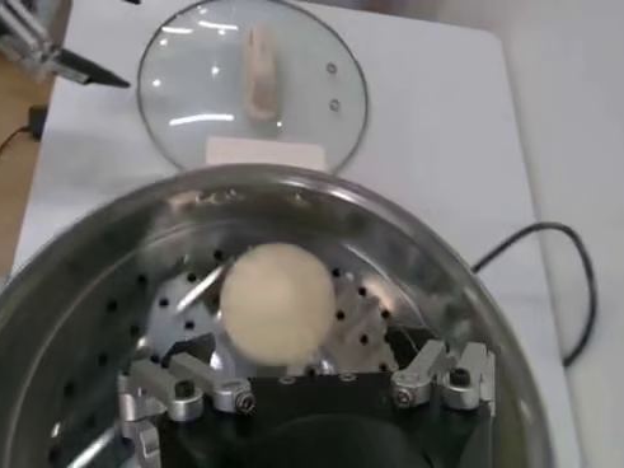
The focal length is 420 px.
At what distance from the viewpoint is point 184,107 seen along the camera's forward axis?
478 millimetres

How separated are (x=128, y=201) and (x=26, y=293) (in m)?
0.07

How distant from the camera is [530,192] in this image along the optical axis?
1.827 ft

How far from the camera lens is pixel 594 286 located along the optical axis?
1.503 ft

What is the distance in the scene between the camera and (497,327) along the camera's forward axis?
0.25 meters

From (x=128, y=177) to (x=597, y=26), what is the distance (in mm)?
536

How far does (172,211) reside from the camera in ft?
0.81

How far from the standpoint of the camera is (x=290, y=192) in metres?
0.26

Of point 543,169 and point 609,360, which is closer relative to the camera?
point 609,360

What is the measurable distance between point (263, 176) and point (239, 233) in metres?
0.06

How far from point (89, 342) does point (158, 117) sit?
29.6cm

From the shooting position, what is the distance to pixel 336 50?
545 millimetres

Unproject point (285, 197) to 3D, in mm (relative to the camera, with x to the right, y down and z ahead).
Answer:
(-18, -23, 266)

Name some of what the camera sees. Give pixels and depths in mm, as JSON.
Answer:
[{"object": "steamer", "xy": [62, 307], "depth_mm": 235}]

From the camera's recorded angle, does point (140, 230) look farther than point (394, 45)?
No

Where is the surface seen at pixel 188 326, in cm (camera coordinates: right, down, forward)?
(-8.4, 6.2, 27.6)

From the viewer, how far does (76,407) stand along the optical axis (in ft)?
0.80

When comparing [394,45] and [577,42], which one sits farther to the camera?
[394,45]
